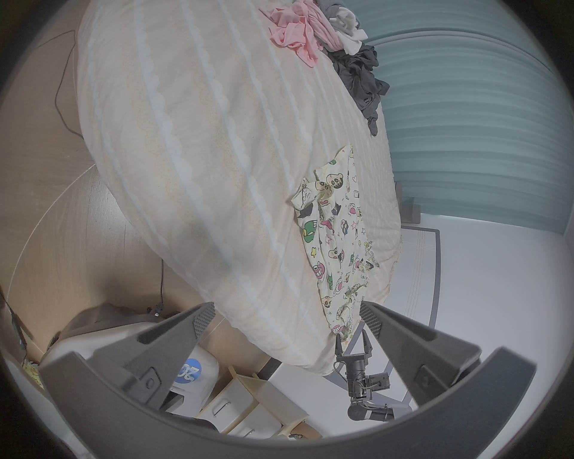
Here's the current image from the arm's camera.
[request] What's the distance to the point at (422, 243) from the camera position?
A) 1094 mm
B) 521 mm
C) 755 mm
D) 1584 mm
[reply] A
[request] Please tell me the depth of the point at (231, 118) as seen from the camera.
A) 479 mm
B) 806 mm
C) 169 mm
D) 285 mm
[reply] C
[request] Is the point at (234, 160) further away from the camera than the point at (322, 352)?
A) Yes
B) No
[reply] B
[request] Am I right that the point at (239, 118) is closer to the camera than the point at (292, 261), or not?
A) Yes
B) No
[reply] A
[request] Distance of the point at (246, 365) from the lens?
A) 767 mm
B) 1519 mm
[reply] A
